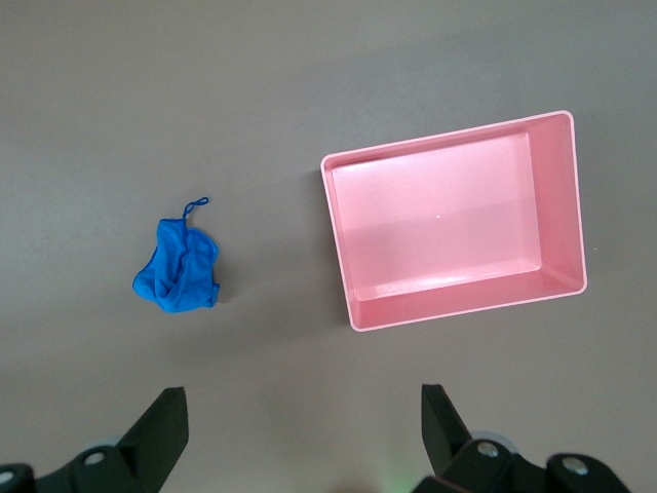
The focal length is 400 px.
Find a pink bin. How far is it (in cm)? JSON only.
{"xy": [455, 223], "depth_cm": 61.5}
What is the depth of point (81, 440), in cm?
69.8
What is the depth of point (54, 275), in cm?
64.7
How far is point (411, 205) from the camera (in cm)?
61.2
